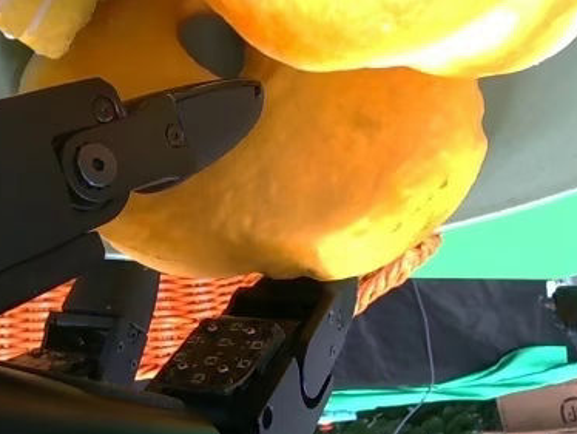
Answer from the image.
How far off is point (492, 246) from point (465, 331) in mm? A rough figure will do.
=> 577
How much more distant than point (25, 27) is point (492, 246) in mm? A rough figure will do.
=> 444
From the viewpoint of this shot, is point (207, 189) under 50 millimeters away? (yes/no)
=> no
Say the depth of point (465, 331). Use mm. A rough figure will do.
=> 1092
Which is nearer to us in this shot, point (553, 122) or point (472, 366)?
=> point (553, 122)
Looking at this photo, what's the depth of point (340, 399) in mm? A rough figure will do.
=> 992
